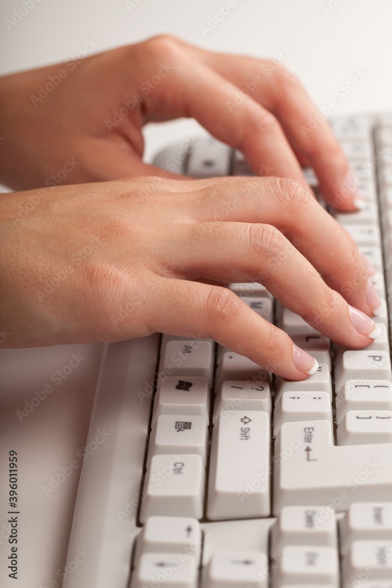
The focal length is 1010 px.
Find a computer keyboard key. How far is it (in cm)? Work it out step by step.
Location: (240, 467)
Endpoints: (234, 517), (245, 411)
Size in pixels = √((245 - 234)² + (517 - 411)²) = 107 px
True size ≈ 3.4 cm
Depth = focal length · true size / size in pixels = 1010 · 3.4 / 107 = 32.1 cm
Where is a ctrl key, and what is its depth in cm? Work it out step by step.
Location: (174, 487)
Endpoints: (141, 521), (201, 458)
Size in pixels = √((201 - 141)² + (521 - 458)²) = 87 px
True size ≈ 2.7 cm
Depth = focal length · true size / size in pixels = 1010 · 2.7 / 87 = 31.3 cm
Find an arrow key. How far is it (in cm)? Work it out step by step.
Location: (169, 537)
Endpoints: (137, 540), (201, 533)
Size in pixels = √((201 - 137)² + (540 - 533)²) = 64 px
True size ≈ 2.0 cm
Depth = focal length · true size / size in pixels = 1010 · 2.0 / 64 = 31.6 cm
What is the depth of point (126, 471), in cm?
33.0
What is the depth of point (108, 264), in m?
0.356
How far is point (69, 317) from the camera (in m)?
0.354
